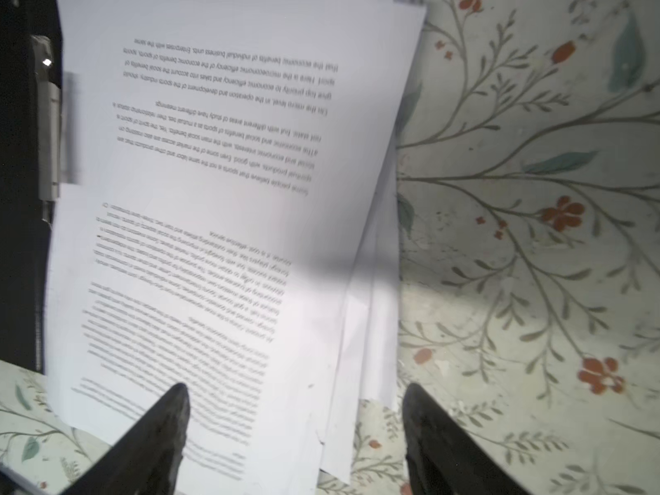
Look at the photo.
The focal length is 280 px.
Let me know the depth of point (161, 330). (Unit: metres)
0.182
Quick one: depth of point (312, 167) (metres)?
0.155
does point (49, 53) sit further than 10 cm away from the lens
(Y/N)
Y.
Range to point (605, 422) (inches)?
6.1
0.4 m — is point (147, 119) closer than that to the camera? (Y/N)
Y.
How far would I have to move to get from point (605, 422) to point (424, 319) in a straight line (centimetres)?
9.2
